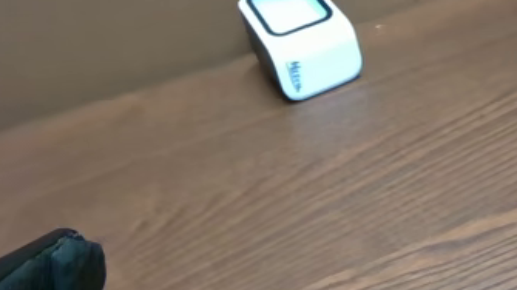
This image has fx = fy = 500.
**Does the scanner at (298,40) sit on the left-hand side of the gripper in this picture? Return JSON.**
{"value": true}

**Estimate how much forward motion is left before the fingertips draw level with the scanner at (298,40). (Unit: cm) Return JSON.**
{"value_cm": 38.6}

